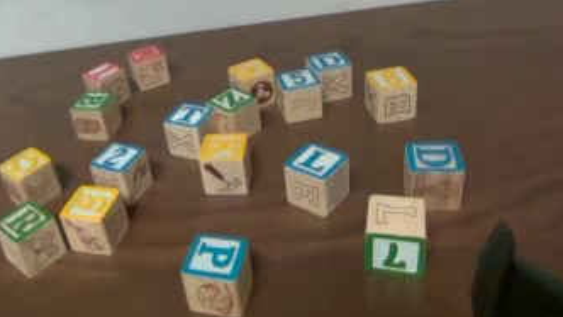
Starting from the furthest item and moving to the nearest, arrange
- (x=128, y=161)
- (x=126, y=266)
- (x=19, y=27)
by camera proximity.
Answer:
(x=19, y=27) > (x=128, y=161) > (x=126, y=266)

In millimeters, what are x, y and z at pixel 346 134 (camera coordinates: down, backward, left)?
(-19, -428, -47)

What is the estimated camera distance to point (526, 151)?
1.311 ft

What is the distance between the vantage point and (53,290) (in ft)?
1.042

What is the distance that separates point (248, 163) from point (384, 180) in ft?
0.296

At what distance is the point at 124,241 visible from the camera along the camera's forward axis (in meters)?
0.347

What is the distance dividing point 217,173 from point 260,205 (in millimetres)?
35

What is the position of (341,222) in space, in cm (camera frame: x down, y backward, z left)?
(3.9, -35.3, -3.5)

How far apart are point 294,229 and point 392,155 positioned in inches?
3.93

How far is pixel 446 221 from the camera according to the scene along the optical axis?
34.9cm

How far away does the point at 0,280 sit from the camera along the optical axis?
0.325 metres

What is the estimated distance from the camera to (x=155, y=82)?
19.99 inches

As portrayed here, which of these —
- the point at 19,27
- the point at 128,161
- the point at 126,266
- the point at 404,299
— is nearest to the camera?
the point at 404,299

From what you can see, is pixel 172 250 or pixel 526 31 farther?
pixel 526 31

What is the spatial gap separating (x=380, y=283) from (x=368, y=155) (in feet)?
0.379

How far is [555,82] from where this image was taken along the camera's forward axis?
0.467m

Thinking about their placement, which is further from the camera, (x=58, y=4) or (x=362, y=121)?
(x=58, y=4)

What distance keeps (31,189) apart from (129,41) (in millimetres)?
282

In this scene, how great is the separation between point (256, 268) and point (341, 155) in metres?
0.088

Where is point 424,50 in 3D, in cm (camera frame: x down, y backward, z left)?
(-10.1, -52.9, -13.0)

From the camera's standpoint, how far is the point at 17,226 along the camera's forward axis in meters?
0.318

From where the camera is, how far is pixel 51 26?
22.94 inches
